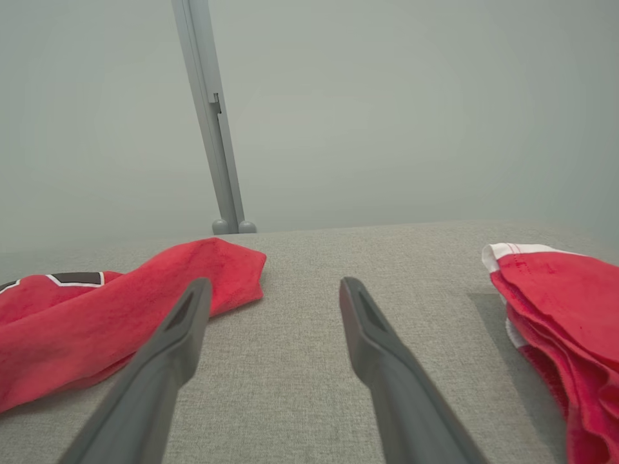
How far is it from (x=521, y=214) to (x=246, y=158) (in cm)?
57.4

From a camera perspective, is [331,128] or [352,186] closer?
[331,128]

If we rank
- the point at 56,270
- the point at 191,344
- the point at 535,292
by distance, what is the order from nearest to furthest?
the point at 191,344
the point at 535,292
the point at 56,270

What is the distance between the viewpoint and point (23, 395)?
0.167 metres

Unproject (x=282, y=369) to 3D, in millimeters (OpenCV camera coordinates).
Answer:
(-18, 93, 207)

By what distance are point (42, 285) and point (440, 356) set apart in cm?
27.7

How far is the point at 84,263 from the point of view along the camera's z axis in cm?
35.5

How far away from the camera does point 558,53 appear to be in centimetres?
56.8

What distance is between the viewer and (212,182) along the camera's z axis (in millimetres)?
691

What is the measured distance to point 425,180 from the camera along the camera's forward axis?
0.673 m

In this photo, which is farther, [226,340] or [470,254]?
[470,254]

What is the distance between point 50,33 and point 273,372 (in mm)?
730

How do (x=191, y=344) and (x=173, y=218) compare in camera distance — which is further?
(x=173, y=218)

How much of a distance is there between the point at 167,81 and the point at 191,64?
58mm

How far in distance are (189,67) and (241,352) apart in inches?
22.04

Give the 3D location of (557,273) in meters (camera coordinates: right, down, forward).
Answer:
(0.164, 0.028, 0.228)

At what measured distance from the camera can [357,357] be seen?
0.083m

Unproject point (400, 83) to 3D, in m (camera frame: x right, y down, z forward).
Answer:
(0.153, -0.253, 0.589)

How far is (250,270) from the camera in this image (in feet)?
0.875

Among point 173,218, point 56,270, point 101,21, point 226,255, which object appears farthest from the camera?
point 173,218

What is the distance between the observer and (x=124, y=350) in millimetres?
205

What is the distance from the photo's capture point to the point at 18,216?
2.351 feet

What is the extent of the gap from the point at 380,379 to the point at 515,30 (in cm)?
66.7
